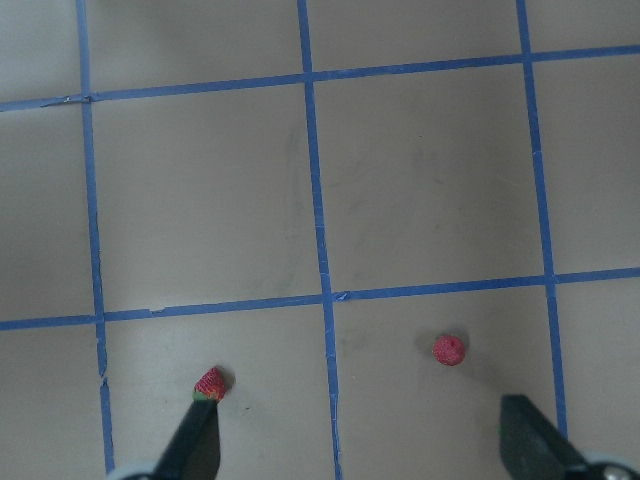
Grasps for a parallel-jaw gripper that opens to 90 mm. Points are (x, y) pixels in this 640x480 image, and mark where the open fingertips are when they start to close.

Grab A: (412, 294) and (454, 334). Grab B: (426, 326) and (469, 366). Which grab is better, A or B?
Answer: B

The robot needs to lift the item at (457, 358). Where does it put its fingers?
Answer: [[430, 367], [461, 328]]

